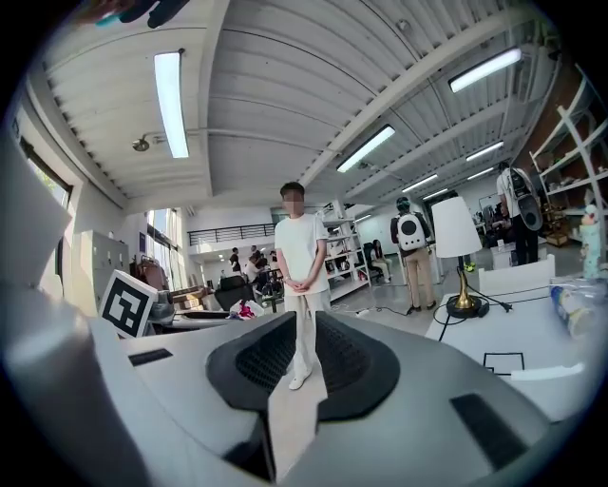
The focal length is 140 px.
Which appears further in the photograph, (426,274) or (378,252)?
(378,252)

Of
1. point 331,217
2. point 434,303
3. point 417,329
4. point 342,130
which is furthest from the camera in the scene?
point 331,217

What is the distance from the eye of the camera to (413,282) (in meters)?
1.66

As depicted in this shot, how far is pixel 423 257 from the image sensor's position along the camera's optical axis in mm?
1593

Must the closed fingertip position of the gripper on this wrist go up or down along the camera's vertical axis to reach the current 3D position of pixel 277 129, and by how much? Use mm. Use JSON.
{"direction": "up", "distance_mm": 1626}

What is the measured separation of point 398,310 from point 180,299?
3.96 m

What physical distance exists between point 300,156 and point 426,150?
9.140 feet

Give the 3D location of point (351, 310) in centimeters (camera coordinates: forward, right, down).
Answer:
(237.5, 80.3, 123.0)

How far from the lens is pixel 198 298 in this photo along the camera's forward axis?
2.46 meters

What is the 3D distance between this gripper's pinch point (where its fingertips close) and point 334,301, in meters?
3.35

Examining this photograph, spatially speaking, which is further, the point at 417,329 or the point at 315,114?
the point at 315,114

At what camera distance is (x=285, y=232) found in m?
1.15

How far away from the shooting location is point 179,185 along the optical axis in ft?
6.73

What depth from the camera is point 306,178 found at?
292.9 centimetres

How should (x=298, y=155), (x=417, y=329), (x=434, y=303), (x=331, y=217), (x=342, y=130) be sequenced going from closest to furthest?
1. (x=417, y=329)
2. (x=434, y=303)
3. (x=342, y=130)
4. (x=298, y=155)
5. (x=331, y=217)

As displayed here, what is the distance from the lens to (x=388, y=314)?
1.85 metres

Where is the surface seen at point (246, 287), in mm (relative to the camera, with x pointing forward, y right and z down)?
(1848, -841, 631)

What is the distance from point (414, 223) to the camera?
1531mm

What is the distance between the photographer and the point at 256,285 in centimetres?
408.2

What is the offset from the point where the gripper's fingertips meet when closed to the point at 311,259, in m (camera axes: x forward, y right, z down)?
(0.972, 0.036, 0.076)

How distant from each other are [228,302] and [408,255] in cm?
237.1

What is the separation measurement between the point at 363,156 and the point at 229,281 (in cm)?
278.5

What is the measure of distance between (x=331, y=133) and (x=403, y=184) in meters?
3.96

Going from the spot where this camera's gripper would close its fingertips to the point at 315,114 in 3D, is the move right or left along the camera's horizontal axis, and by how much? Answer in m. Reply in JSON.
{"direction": "right", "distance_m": 0.122}

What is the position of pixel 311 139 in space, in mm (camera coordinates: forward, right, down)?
(2007, 61, -1645)

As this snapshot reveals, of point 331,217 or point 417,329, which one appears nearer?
point 417,329

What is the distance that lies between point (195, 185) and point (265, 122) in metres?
1.83
